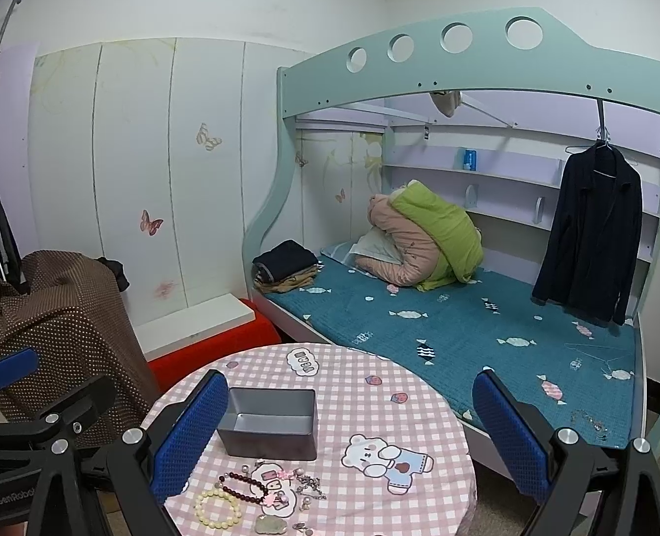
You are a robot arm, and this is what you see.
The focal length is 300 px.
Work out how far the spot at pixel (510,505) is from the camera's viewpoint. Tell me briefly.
Around 0.72 m.
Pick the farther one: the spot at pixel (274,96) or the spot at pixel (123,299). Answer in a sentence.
That would be the spot at pixel (274,96).
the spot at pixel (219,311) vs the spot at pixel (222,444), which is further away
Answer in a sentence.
The spot at pixel (219,311) sits farther back.
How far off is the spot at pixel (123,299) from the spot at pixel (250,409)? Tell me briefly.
Looks like 1.22 m.
